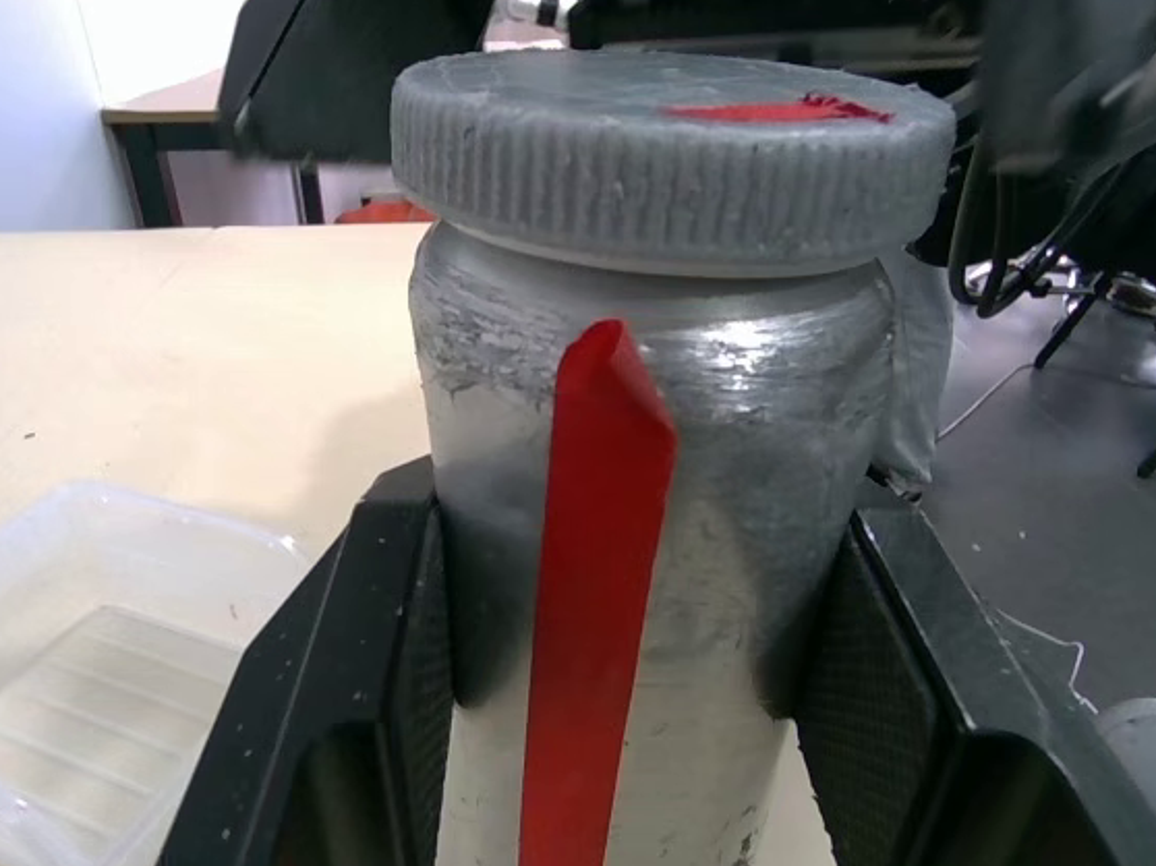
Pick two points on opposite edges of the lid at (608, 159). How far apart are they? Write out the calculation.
Real size ≈ 4.4 cm
Opposite edges: (393, 145), (940, 182)
Size in the image = sqrt((940 - 393)^2 + (182 - 145)^2) = 548 px
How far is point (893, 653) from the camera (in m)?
0.064
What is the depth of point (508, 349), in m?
0.065
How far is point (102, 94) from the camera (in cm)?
97.3
